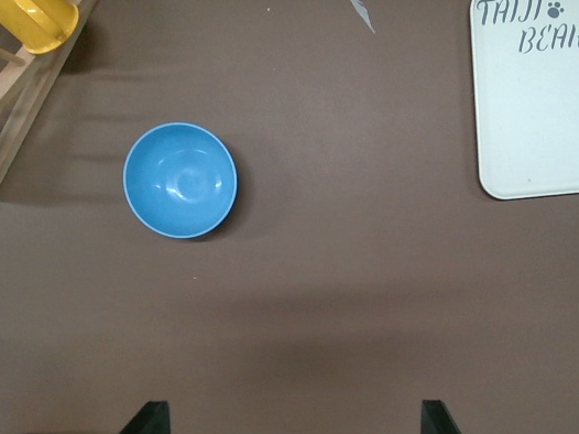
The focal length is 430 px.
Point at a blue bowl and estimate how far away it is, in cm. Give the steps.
Location: (179, 181)
Edges: (138, 138), (221, 222)
Size in the image = sqrt((221 - 138)^2 + (222 - 138)^2) = 118 px
Physical size: about 13.5 cm
Depth = focal length * physical size / size in the image = 430 * 13.5 / 118 = 49.2 cm
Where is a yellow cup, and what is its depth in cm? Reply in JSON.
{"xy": [22, 9], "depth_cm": 42.9}
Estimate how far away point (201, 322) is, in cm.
56.8
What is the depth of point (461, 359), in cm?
56.9
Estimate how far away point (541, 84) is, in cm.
53.0
